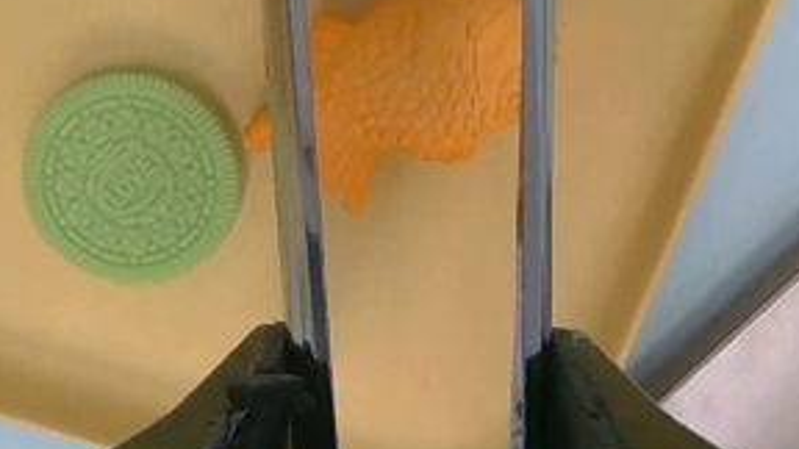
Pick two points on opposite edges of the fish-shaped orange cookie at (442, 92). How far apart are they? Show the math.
Real size ≈ 4.0 cm
Opposite edges: (314, 101), (519, 87)
Size in pixels = √((519 - 314)² + (101 - 87)²) = 205 px
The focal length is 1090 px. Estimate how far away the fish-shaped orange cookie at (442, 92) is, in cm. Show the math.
Depth = focal length · real size / size in pixels = 1090 · 4.0 / 205 = 21.3 cm
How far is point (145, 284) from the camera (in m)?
0.23
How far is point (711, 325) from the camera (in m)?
0.24
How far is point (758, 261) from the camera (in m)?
0.24
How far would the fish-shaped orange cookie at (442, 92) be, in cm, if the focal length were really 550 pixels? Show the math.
Depth = focal length · real size / size in pixels = 550 · 4.0 / 205 = 10.7 cm
